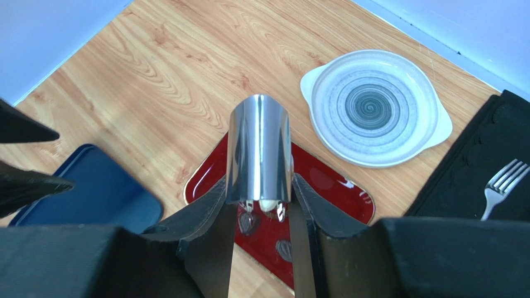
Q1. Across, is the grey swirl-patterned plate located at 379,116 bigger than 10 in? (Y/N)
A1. N

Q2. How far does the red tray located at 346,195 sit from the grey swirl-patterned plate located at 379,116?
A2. about 5.2 in

